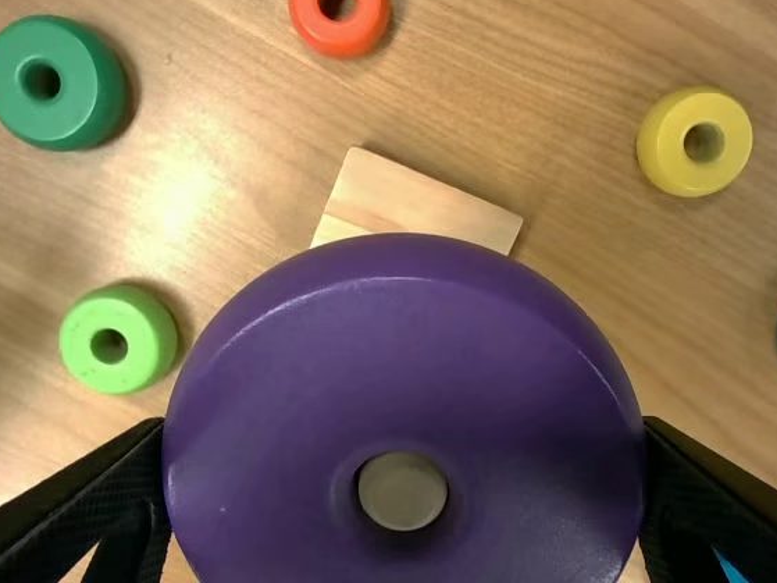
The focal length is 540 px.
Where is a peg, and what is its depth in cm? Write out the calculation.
Pixel: (405, 491)
Edges: (357, 492), (446, 492)
Size in the image = 446 − 357 = 89 px
Physical size ≈ 1.3 cm
Distance from the camera = focal length × physical size / size in the image = 540 × 1.3 / 89 = 7.9 cm
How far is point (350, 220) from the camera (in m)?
0.242
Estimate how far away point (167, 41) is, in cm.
24.8
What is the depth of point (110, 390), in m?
0.256
